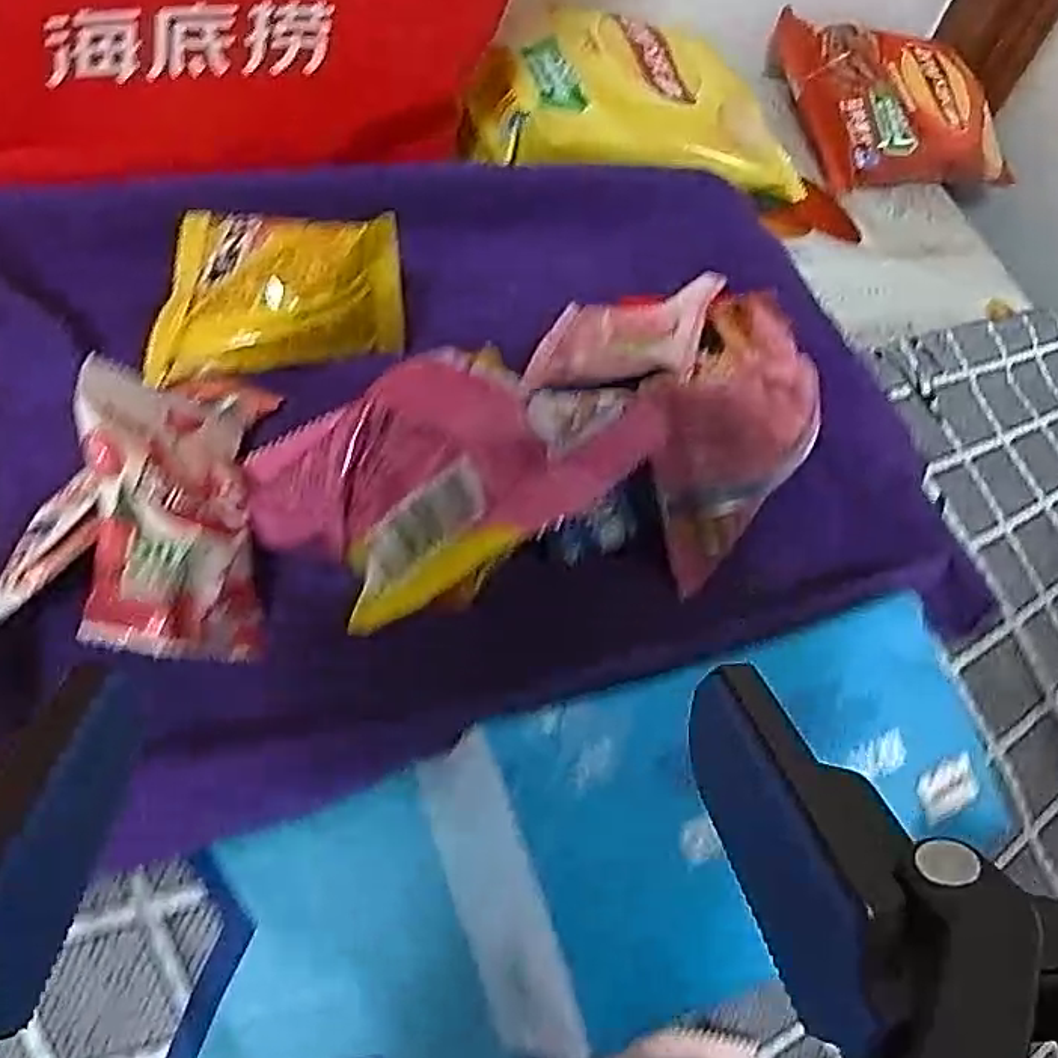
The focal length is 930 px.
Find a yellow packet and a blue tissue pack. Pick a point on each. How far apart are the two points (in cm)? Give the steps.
Yellow packet: at (281, 285), depth ≈ 28.2 cm
Blue tissue pack: at (580, 834), depth ≈ 19.7 cm
Gap across the image ≈ 15.9 cm
Depth gap = 28.2 - 19.7 = 8.5 cm
Distance = √(gap across the image² + depth gap²) = √(15.9² + 8.5²) = 18.0 cm
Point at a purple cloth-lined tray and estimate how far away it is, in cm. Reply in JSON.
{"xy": [556, 244], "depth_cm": 37.9}
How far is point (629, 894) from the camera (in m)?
0.19
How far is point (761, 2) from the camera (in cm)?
50.7
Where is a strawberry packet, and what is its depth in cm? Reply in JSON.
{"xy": [160, 535], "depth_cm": 22.5}
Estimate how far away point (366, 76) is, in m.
0.31
